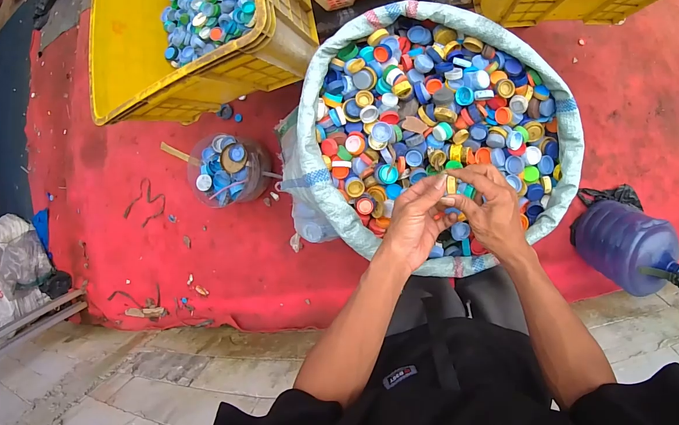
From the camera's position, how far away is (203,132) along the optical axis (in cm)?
134.6

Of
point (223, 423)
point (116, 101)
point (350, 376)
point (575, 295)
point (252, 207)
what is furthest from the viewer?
point (252, 207)

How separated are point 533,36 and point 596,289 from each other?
37.54 inches

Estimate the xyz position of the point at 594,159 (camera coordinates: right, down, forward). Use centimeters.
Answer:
(91.8, -19.9, 104.6)

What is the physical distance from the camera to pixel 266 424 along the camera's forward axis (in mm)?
312

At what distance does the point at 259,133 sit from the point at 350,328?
40.10 inches

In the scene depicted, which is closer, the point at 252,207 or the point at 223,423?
the point at 223,423

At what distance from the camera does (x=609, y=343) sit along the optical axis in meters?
0.735

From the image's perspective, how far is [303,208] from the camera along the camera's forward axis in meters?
0.925

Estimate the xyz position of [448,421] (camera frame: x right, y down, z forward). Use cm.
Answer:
(9.8, 20.7, 29.6)

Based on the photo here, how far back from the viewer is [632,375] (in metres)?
0.566

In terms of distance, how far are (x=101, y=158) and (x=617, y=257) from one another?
211.7 cm

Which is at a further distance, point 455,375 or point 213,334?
point 213,334

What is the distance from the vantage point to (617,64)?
0.941 m

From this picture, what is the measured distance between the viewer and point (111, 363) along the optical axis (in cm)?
122.1

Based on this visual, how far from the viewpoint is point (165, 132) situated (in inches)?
55.31

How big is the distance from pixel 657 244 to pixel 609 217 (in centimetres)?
21.8

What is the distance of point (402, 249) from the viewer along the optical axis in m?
0.428

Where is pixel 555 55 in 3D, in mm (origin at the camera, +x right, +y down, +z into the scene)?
(750, -575, 1014)

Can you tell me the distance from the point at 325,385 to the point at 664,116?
5.009 ft

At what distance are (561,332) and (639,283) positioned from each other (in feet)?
2.333

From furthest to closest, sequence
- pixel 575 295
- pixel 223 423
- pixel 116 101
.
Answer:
pixel 575 295, pixel 116 101, pixel 223 423

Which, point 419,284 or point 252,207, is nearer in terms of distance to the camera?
point 419,284
